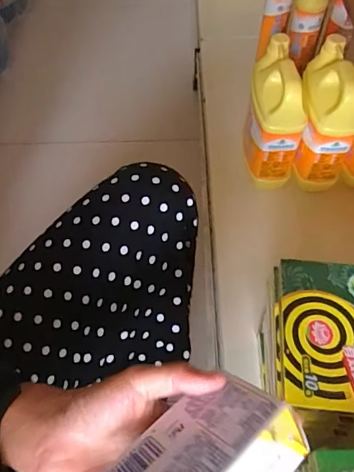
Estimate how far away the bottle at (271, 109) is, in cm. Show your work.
Endpoints: (287, 35), (265, 186)
Actual span ≈ 24.6 cm
Span in the image = √((287 − 265)² + (186 − 35)²) = 153 px
Focal length ≈ 430 px
Distance from the camera = focal length × actual span ÷ span in the image = 430 × 24.6 ÷ 153 = 69.1 cm
